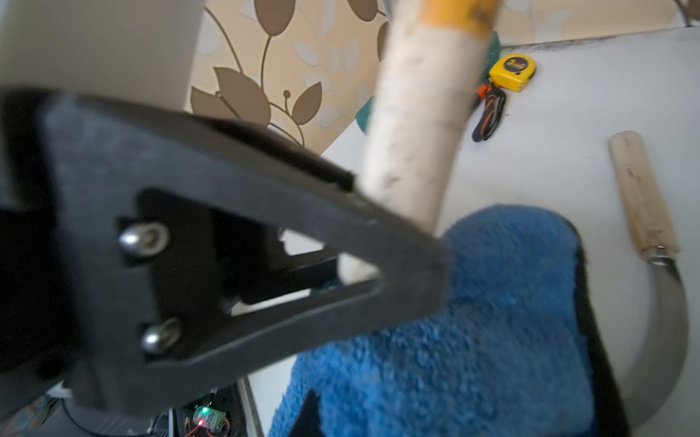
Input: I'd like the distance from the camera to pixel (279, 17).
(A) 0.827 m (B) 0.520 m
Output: B
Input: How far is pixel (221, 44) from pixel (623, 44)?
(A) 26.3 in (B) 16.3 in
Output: A
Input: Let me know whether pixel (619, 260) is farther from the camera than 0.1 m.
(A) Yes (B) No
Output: A
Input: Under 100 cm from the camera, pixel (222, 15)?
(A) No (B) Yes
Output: B
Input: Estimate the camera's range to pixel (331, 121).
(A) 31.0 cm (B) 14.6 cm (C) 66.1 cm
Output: C
